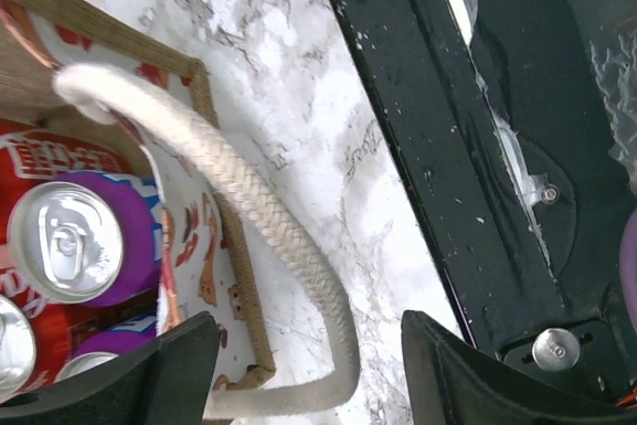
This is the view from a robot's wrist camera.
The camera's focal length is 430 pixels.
Advance the TCP 20 centimeters along its approach direction: would it remain short of the red can at pixel column 18, row 156?
Answer:
no
Give me the fingertip distance to the purple can at pixel column 84, row 234.
Answer:
11.2 centimeters
